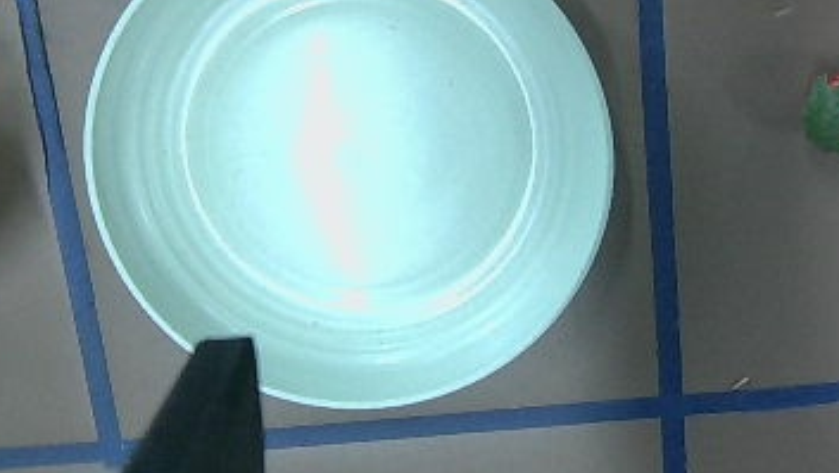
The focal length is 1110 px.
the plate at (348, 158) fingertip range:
11.3 inches
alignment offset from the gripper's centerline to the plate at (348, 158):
left: 3.2 inches and down: 1.8 inches
